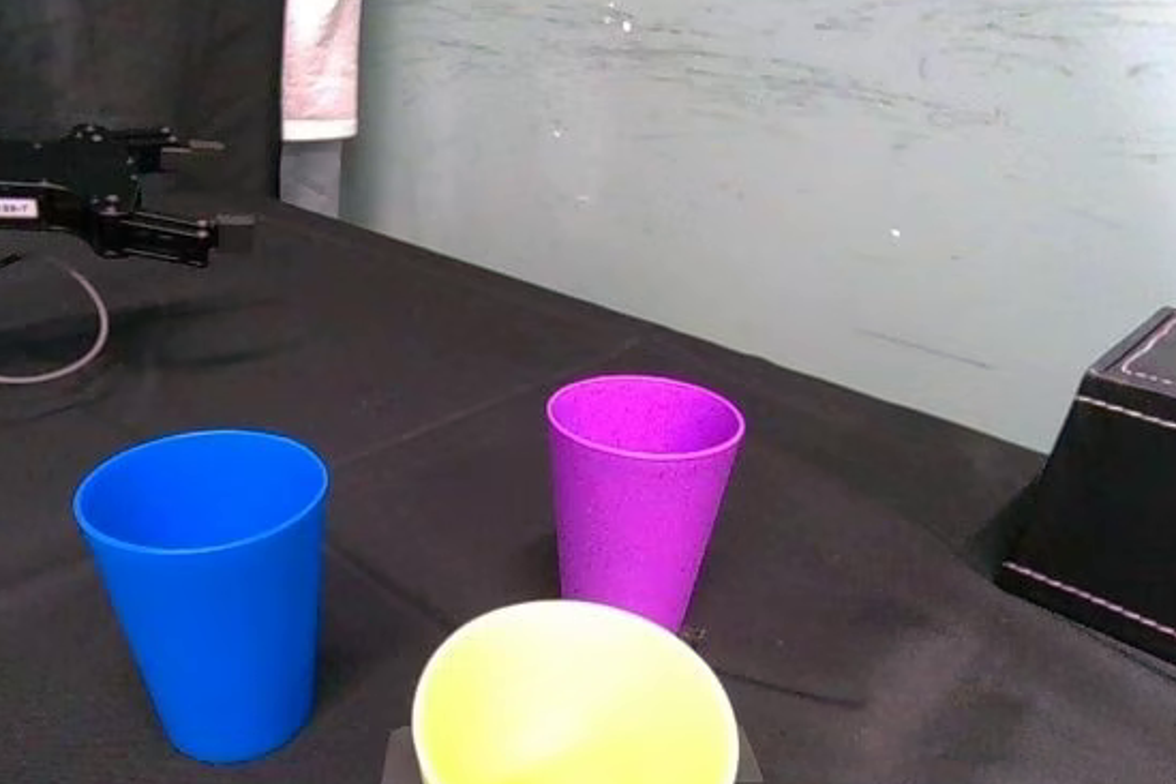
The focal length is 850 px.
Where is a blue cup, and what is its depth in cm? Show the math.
Pixel: (202, 523)
Edge pixels: (177, 436), (299, 729)
Span in the image = sqrt((299 - 177)**2 + (729 - 436)**2) = 317 px
Physical span ~ 9.4 cm
Depth = focal length * physical span / span in the image = 850 * 9.4 / 317 = 25.2 cm
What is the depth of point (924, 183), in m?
0.69
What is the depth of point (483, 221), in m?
1.08
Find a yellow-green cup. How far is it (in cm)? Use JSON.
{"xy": [575, 731], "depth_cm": 18.5}
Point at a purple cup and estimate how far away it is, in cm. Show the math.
Pixel: (617, 523)
Edge pixels: (553, 468), (715, 517)
Span in the image = sqrt((715 - 553)**2 + (517 - 468)**2) = 169 px
Physical span ~ 5.4 cm
Depth = focal length * physical span / span in the image = 850 * 5.4 / 169 = 27.2 cm
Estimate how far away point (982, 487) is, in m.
0.42
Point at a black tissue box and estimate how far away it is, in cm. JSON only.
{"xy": [1097, 555], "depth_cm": 31.4}
